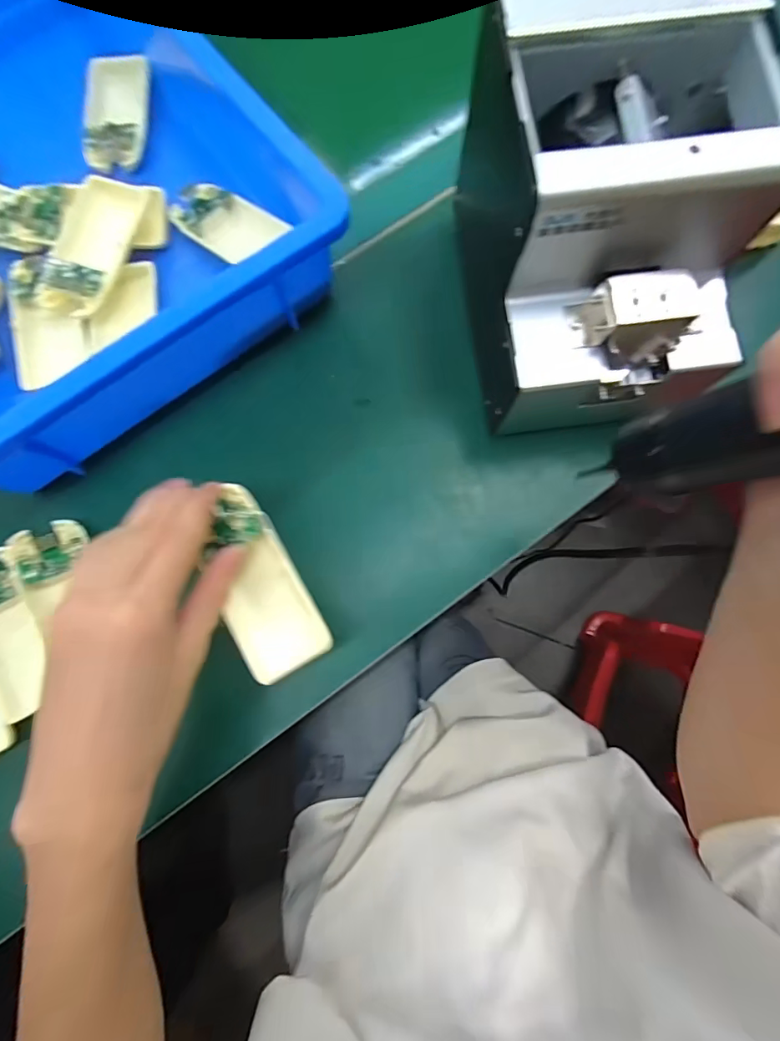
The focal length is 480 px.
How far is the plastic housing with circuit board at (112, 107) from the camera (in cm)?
37.4
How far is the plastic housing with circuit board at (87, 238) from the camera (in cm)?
33.7
